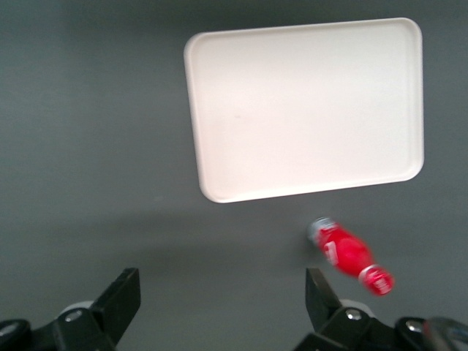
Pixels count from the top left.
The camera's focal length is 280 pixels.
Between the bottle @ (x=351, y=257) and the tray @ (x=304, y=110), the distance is 23.7cm.
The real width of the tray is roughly 27.0cm.
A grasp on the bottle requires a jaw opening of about 4.8cm.
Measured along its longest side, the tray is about 39.0cm.
